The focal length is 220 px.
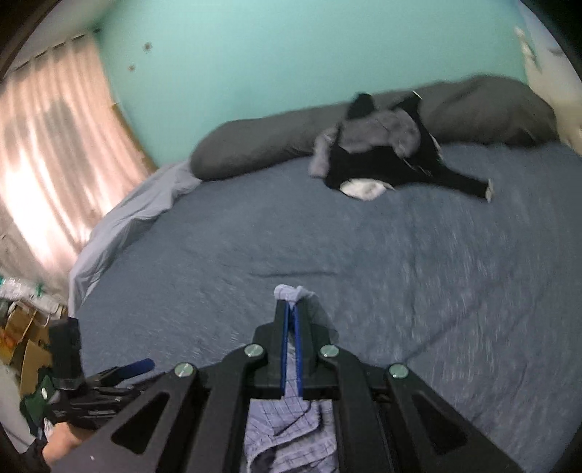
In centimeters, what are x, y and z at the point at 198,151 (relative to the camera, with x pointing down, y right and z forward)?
(-52.7, -49.2, 103.9)

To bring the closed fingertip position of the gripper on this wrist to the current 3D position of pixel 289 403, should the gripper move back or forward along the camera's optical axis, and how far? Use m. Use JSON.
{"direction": "forward", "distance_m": 0.106}

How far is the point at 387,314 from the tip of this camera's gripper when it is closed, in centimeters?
21.6

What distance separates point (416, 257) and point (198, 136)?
5.061 ft

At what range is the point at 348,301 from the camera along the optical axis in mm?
330

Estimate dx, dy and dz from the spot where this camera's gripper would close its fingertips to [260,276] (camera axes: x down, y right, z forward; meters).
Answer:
(0.016, -0.061, 0.312)

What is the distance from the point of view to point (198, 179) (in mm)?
1218

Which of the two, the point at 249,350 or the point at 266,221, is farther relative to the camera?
the point at 266,221

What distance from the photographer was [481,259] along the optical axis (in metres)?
0.273

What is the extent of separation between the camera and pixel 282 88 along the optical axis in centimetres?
95.1

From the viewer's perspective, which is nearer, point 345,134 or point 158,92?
point 345,134

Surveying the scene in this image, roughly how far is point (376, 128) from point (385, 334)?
599 mm

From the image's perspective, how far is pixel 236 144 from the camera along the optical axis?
958 mm

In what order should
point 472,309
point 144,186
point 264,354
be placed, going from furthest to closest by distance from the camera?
point 144,186 > point 472,309 > point 264,354

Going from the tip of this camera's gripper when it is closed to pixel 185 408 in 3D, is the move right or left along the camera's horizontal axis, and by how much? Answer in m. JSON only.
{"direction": "left", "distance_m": 0.034}

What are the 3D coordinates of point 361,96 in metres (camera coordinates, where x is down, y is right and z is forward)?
(-0.665, 0.307, 0.766)

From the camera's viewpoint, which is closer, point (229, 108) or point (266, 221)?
point (266, 221)

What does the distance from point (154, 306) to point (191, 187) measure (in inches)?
35.58

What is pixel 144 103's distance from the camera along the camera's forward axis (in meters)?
1.231

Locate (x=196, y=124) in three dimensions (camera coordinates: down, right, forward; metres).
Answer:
(-0.864, -0.649, 1.269)

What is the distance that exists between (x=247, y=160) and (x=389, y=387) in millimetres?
1007

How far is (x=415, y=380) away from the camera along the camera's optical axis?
0.059m

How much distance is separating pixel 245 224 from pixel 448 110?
2.649ft

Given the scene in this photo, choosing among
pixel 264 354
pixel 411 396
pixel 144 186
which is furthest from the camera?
pixel 144 186

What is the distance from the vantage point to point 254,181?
0.886 m

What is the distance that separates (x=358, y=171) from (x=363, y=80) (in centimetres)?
62.8

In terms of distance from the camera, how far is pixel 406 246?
36.8 cm
